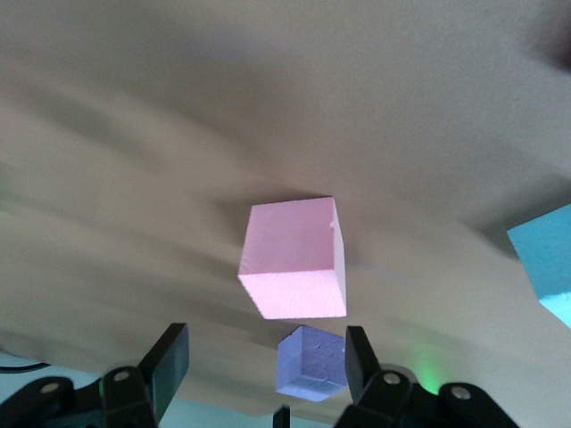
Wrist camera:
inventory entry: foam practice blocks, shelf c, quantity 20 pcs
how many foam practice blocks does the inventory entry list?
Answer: the entry lists 20 pcs of foam practice blocks.
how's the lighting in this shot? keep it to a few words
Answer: dim and uneven, with soft shadows
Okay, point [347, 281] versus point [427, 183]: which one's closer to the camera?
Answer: Point [427, 183] is closer.
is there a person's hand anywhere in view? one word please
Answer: no
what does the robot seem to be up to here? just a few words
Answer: picking up or sorting coloured blocks
